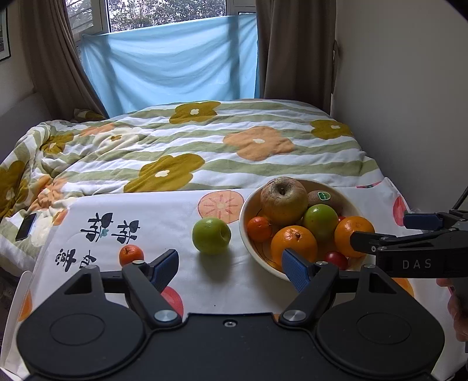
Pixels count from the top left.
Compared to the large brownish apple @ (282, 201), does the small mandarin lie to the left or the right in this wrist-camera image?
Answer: left
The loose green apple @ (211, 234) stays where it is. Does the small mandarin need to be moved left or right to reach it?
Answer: right
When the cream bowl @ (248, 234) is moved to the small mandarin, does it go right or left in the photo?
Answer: left
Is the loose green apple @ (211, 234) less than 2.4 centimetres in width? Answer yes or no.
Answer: no
